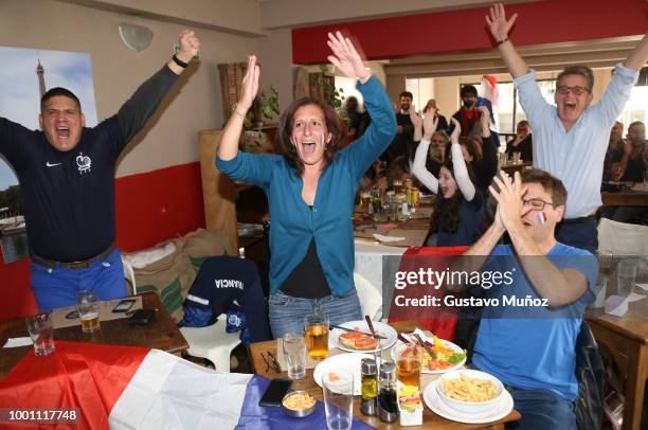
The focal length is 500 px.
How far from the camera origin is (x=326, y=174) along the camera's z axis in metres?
2.19

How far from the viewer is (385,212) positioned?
4.54 meters

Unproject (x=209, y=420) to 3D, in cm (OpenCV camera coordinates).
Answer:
(-33, 59, 143)

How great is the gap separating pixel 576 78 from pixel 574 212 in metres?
0.76

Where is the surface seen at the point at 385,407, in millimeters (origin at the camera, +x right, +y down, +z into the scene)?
(173, 538, 1399)

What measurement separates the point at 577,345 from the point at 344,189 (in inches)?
43.2

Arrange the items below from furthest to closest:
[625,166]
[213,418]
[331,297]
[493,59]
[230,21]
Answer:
[493,59]
[625,166]
[230,21]
[331,297]
[213,418]

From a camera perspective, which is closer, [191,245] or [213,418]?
[213,418]

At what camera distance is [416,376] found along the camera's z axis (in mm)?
1456

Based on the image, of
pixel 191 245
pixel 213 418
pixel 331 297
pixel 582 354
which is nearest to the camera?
pixel 213 418

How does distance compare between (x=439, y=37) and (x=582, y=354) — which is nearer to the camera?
(x=582, y=354)

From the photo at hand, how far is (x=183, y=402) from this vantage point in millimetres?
1484

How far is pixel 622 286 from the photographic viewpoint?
2.47m

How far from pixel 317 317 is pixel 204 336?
149 centimetres

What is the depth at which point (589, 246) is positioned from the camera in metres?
2.84

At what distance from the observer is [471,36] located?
5.68 m

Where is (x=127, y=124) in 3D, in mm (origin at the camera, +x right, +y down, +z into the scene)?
(-1112, -513, 2832)

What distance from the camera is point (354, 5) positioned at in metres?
5.77

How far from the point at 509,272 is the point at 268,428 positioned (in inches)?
48.5

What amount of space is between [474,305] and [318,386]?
3.06 feet

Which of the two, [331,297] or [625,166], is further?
[625,166]

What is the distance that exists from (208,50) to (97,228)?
135 inches

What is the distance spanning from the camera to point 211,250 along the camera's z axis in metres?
4.62
